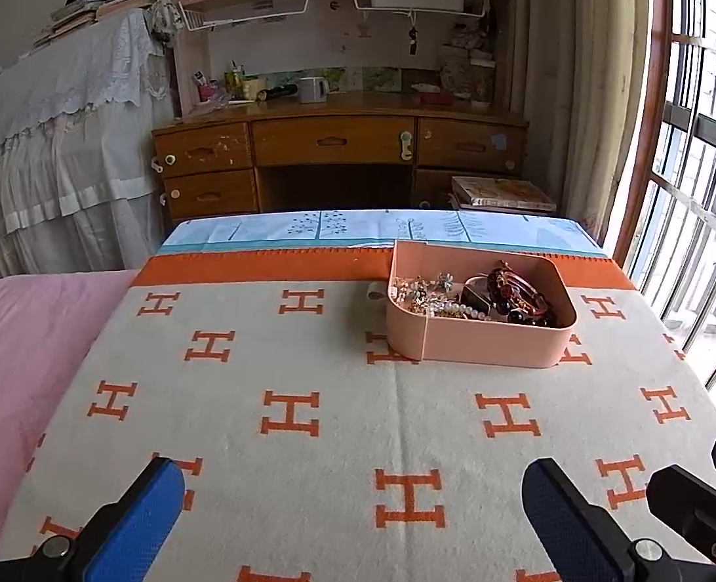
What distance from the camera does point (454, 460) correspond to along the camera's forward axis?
0.265 meters

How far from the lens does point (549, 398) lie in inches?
12.12

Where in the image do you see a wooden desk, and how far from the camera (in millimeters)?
(338, 146), 1173 millimeters

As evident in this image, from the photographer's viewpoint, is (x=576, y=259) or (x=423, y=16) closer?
(x=576, y=259)

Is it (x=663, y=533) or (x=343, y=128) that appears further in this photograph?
(x=343, y=128)

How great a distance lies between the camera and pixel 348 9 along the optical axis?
4.431 ft

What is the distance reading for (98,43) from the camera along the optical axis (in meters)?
1.038

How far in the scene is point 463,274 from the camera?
0.439m

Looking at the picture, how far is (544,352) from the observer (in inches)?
12.85

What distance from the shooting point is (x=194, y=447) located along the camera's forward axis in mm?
276

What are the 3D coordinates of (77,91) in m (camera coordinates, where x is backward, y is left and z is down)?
(-1.064, 0.987, -0.766)

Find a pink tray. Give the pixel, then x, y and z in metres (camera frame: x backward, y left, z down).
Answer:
[489, 346], at (-0.333, -0.113, 0.046)

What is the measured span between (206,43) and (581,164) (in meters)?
1.482

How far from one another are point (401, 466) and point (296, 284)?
253mm

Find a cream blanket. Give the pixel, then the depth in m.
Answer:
(351, 428), 0.291 m

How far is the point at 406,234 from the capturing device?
0.556 m

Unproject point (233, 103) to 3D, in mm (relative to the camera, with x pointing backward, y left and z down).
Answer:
(-1381, 463, -730)

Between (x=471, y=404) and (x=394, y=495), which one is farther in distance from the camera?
(x=471, y=404)

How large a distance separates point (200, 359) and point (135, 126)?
122.3cm

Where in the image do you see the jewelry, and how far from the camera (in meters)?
[476, 297], 0.387 meters

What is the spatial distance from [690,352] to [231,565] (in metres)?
0.968
